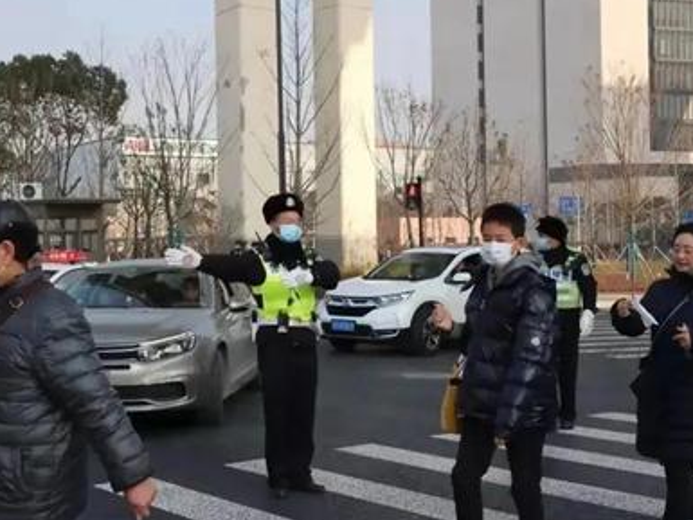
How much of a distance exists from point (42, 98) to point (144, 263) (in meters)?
27.8

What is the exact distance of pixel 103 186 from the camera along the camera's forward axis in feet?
121

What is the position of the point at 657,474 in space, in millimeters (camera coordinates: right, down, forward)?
(2158, 1484, 8342)

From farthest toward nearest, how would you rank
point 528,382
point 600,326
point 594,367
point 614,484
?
point 600,326, point 594,367, point 614,484, point 528,382

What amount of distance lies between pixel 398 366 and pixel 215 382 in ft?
18.7

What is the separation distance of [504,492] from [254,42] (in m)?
26.2

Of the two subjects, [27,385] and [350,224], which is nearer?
[27,385]

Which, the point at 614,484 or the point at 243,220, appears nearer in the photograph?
the point at 614,484

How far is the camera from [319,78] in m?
35.6

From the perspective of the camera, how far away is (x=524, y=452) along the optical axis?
5.19 metres

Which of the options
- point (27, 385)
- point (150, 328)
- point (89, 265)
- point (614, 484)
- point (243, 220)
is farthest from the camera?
point (243, 220)

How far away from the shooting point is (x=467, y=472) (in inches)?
204

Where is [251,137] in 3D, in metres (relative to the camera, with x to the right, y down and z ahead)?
(-2.66, -3.41, 32.88)

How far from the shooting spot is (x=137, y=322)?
1011 cm

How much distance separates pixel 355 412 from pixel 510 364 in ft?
20.8

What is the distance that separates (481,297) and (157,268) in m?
6.47

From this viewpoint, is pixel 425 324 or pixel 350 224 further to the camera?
pixel 350 224

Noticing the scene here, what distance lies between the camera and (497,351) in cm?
519

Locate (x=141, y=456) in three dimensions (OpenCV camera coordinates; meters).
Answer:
(-0.63, 0.60, 3.62)

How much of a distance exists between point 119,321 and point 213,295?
1097mm

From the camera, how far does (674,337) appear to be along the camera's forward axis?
228 inches

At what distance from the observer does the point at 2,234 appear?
367 centimetres

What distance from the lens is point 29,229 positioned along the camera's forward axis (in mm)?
3753
